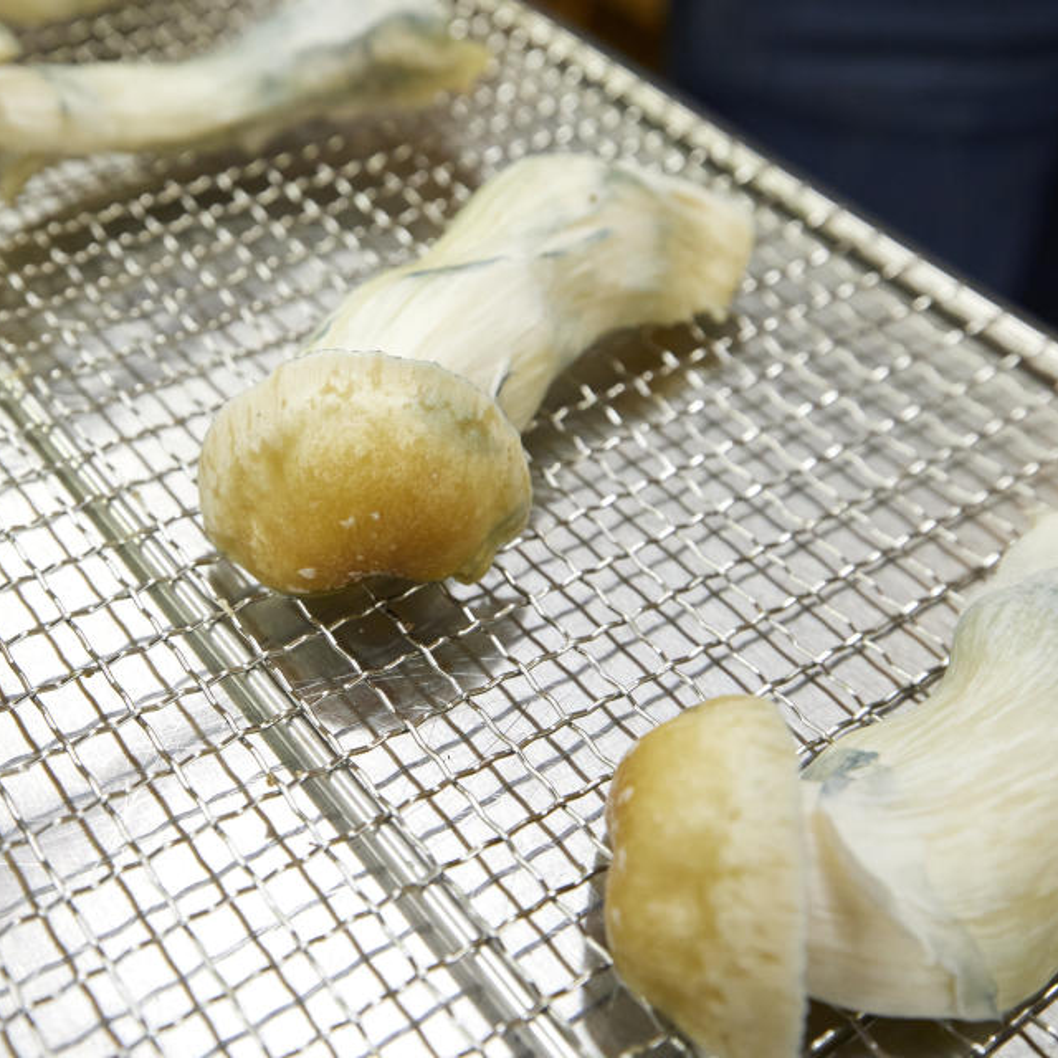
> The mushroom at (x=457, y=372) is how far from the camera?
approximately 26.9 centimeters
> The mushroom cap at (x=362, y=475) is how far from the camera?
approximately 24.2 centimeters
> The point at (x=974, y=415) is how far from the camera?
approximately 29.7 centimeters
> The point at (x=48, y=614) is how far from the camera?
approximately 26.3 centimeters
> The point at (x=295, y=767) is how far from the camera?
approximately 24.7 centimeters
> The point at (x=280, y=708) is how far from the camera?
approximately 25.3 centimeters
